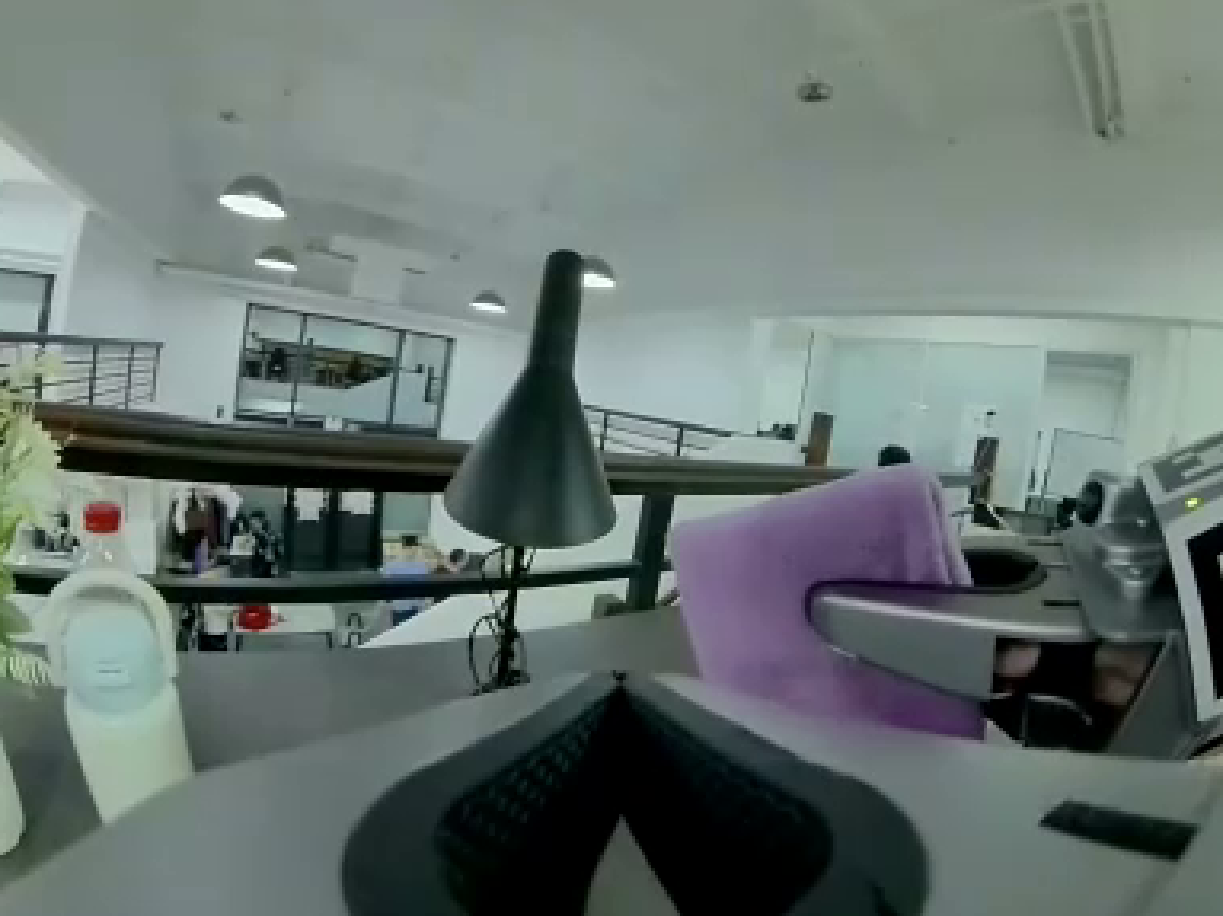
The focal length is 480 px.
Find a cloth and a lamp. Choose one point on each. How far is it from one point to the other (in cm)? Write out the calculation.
Cloth: at (764, 566), depth ≈ 20.5 cm
Lamp: at (538, 448), depth ≈ 37.9 cm
Difference across the image ≈ 13.9 cm
Depth difference = 37.9 - 20.5 = 17.4 cm
Distance = sqrt(difference across the image^2 + depth difference^2) = sqrt(13.9^2 + 17.4^2) = 22.3 cm
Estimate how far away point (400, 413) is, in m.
6.771
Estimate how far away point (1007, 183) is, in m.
2.748
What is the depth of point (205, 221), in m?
4.719
